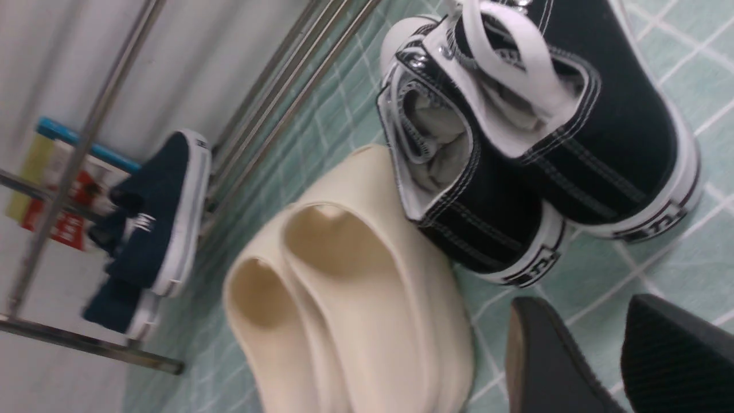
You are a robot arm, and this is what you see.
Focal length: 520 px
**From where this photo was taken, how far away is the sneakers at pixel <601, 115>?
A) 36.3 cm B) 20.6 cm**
B

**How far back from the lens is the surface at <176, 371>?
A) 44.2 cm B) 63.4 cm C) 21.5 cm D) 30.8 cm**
B

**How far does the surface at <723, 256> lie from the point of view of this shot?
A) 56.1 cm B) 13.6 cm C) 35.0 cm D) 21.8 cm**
D

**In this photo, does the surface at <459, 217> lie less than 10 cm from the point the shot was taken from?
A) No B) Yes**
A

